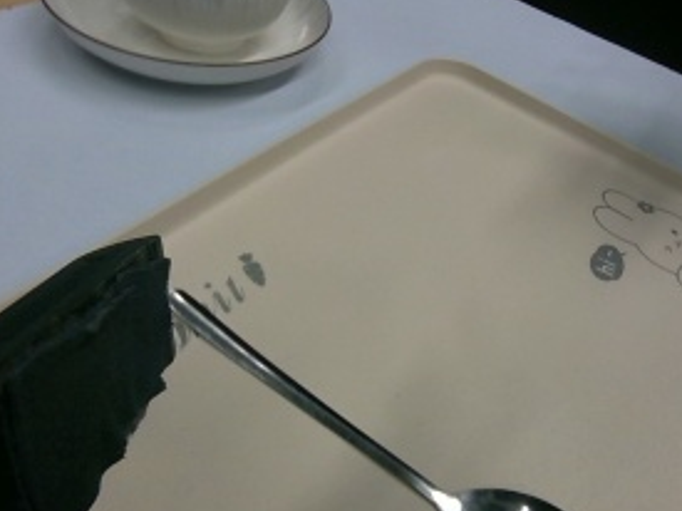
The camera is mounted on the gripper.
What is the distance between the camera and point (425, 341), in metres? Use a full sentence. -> Seen from the camera, point (425, 341) lies at a depth of 0.234 metres.
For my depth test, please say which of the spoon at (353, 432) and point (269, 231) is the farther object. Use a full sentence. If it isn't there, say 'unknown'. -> Checking the spoon at (353, 432) against point (269, 231), the farther from the camera turns out to be point (269, 231).
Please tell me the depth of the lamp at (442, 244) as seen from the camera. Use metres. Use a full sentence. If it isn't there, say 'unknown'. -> unknown
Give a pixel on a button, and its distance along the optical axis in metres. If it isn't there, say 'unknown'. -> unknown
